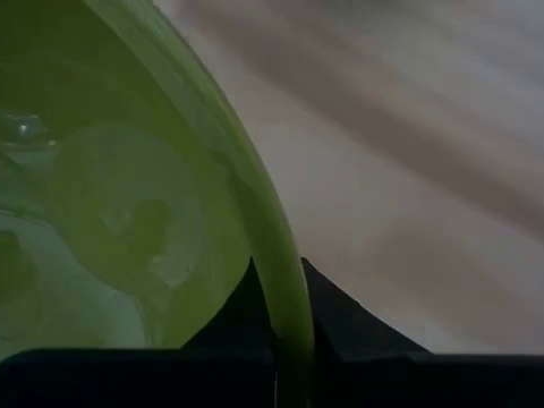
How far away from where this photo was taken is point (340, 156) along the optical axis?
272mm

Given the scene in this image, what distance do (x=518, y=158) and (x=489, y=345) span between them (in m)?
0.115

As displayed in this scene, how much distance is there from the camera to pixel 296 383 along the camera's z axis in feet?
0.243

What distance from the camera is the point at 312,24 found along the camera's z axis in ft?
0.954

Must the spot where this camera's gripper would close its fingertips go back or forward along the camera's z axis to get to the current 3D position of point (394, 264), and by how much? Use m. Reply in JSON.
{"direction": "forward", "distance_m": 0.142}

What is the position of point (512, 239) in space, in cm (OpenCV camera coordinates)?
(14.5, 2.2, 23.1)

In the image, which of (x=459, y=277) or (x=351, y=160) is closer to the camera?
(x=459, y=277)

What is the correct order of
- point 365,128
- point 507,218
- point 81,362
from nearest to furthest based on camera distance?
1. point 81,362
2. point 507,218
3. point 365,128

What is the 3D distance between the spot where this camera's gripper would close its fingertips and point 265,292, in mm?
32

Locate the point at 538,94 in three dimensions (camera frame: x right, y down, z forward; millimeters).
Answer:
(163, -67, 235)

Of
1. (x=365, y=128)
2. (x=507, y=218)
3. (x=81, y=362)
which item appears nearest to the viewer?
(x=81, y=362)

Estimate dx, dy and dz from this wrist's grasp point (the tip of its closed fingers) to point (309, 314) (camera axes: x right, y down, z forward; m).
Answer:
(0.005, 0.003, -0.036)

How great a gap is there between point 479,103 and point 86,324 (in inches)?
10.16

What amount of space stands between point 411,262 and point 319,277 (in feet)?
0.591

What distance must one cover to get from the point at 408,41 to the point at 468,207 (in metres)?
0.123

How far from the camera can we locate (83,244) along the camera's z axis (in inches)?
5.54

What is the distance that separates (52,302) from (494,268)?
241 millimetres

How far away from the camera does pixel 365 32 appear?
0.276 metres

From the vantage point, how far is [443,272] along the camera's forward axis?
0.241 metres

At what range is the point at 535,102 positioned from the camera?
0.236 meters

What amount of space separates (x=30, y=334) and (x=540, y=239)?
0.271 m

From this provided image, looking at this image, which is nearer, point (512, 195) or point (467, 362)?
point (467, 362)

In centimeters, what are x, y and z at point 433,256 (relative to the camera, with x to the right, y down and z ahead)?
(10.4, 3.4, 24.4)

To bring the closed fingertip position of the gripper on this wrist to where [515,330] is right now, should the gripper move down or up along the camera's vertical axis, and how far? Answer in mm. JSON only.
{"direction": "down", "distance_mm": 56}

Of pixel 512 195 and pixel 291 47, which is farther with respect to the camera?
pixel 291 47

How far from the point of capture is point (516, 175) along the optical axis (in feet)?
0.769

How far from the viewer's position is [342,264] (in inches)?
10.32
